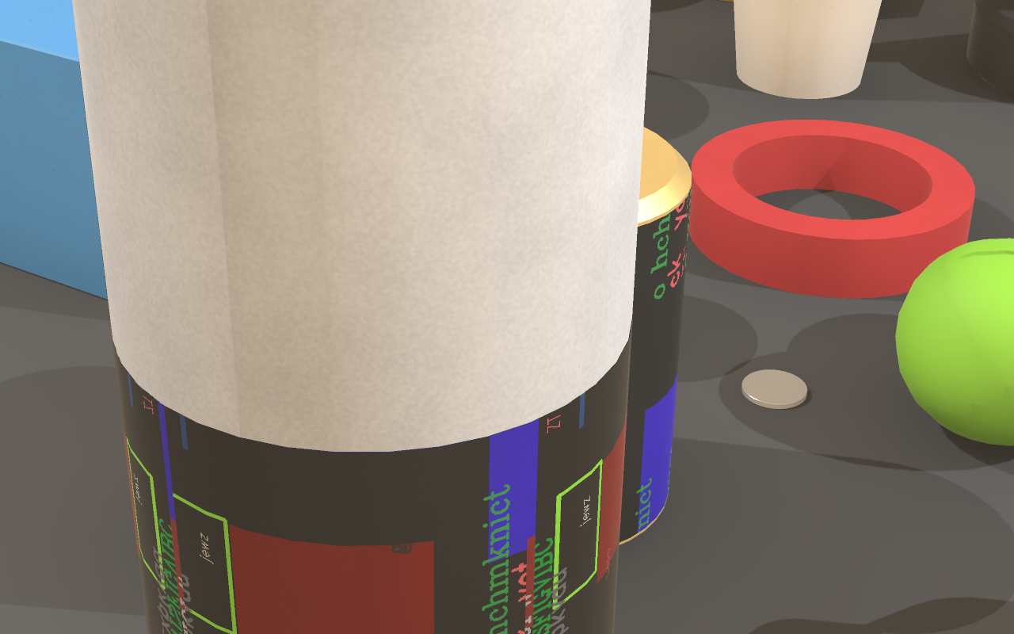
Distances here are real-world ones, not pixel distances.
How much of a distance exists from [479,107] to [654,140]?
0.24m

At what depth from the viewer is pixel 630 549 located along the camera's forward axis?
481 millimetres

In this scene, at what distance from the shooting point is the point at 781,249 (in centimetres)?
60.7

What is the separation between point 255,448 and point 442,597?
1.54 inches

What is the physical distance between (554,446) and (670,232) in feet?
0.59

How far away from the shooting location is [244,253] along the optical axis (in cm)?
23.6

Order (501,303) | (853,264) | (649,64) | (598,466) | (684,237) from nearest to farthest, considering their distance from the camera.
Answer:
(501,303), (598,466), (684,237), (853,264), (649,64)

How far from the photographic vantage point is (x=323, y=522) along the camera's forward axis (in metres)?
0.26

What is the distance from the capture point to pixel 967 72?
2.637 feet

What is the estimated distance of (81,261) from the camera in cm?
59.9

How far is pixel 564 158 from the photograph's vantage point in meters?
0.24

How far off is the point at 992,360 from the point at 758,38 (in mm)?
306

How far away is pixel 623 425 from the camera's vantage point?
0.944 feet

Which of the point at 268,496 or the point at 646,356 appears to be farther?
the point at 646,356

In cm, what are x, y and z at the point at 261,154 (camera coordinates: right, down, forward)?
(-3.3, -2.2, 22.7)

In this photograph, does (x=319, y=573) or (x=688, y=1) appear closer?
(x=319, y=573)

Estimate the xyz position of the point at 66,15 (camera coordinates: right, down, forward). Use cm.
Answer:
(-15.5, -10.6, 59.1)

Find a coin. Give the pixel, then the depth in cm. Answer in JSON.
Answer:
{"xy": [774, 389], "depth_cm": 55.2}
